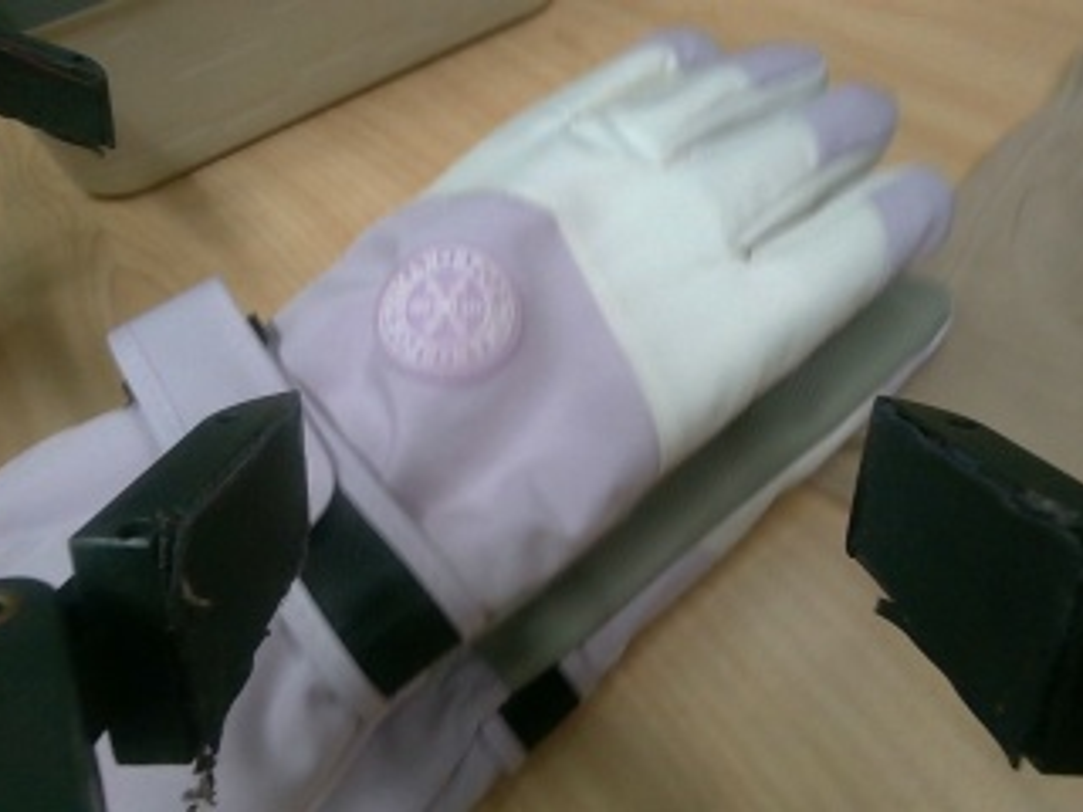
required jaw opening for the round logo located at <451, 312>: 3 cm.
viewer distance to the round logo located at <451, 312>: 14 cm.
